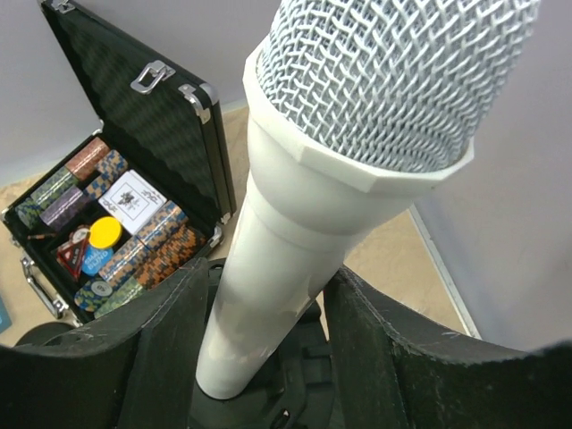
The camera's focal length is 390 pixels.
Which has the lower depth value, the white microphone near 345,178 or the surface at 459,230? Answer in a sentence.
Measured from the camera, the closer of the white microphone near 345,178 and the surface at 459,230 is the white microphone near 345,178.

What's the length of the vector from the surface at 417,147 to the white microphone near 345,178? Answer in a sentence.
Taking depth into account, the surface at 417,147 and the white microphone near 345,178 are 1.4 cm apart.

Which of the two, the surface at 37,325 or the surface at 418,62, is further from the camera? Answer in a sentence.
Of the surface at 37,325 and the surface at 418,62, the one sitting further away is the surface at 37,325.

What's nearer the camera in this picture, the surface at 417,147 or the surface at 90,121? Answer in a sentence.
Looking at the surface at 417,147 and the surface at 90,121, the camera sits closer to the surface at 417,147.

